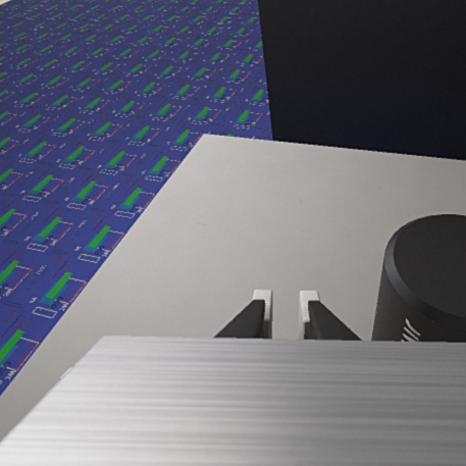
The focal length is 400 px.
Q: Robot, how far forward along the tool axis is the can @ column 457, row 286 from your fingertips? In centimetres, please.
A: about 2.7 centimetres
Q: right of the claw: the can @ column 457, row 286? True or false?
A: true
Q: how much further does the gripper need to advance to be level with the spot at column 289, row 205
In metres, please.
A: about 0.244 metres
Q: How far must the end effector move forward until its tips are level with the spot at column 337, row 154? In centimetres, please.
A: about 30.9 centimetres
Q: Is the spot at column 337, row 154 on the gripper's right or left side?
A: right
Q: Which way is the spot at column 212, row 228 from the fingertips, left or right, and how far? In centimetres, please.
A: left: 6.9 centimetres
